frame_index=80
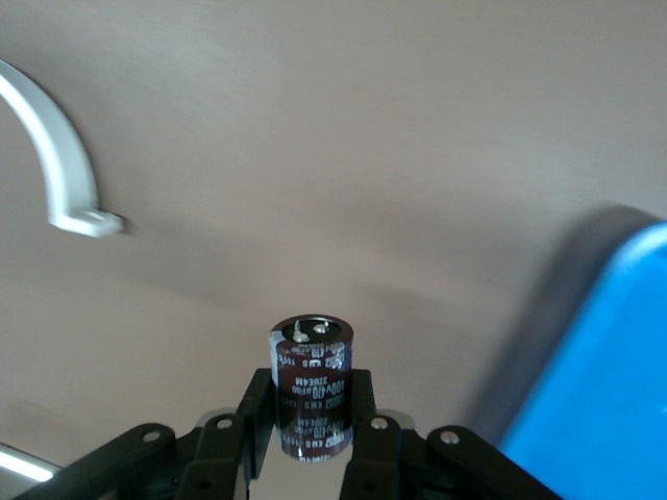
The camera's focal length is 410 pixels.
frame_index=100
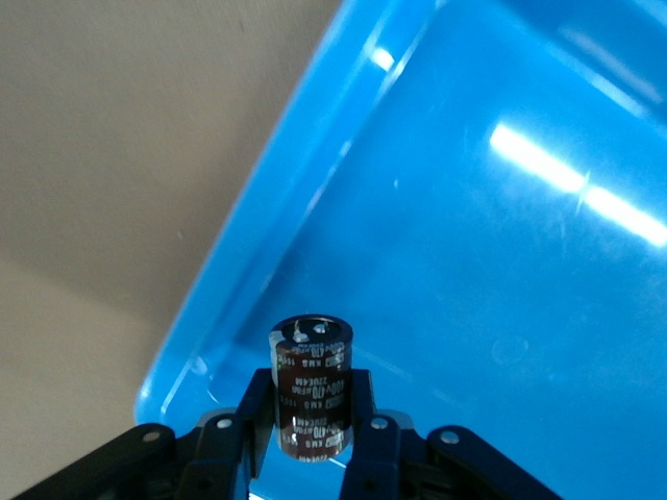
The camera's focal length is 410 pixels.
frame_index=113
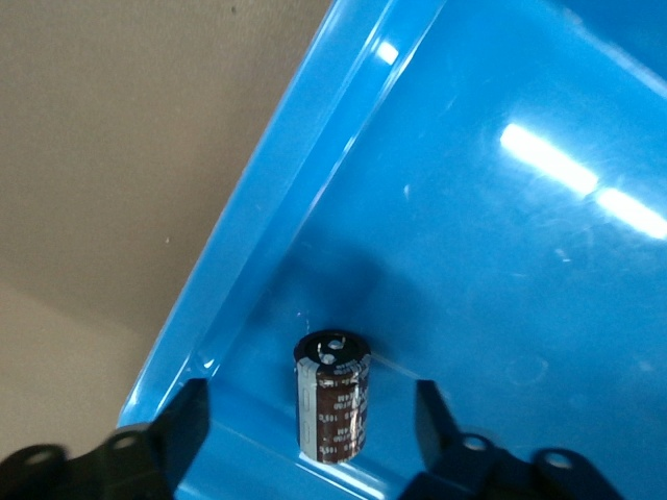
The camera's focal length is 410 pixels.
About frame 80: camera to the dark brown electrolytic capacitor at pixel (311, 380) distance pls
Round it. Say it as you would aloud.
fourteen centimetres
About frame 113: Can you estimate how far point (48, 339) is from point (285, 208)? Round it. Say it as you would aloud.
fourteen centimetres
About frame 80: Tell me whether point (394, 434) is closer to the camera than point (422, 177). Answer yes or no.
yes
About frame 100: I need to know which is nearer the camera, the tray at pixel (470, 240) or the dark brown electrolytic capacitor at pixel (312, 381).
the dark brown electrolytic capacitor
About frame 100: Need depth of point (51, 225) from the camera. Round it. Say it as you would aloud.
eighteen centimetres
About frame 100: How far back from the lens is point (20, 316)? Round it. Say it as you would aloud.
twenty centimetres
